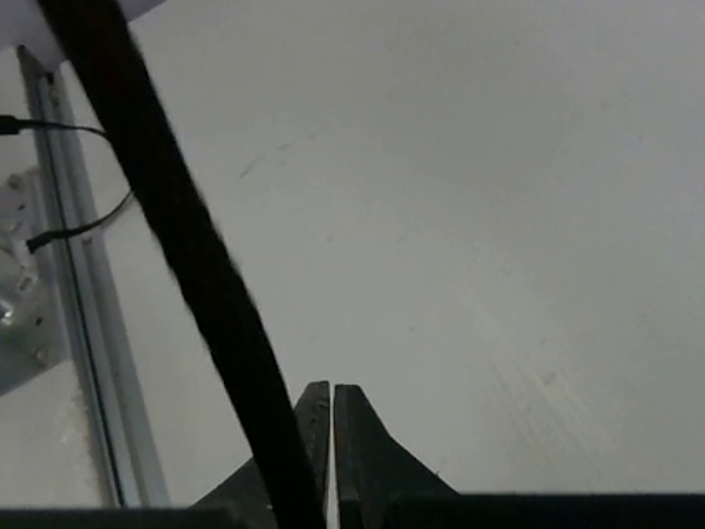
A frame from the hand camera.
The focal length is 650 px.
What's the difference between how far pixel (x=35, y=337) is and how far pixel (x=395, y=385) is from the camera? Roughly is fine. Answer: 85 mm
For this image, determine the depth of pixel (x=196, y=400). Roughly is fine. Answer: 374 mm
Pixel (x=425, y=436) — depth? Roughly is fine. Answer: 323 mm
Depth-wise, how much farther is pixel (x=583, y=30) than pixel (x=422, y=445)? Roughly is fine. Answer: 117 mm
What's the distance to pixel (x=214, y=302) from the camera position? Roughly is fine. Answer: 56 mm
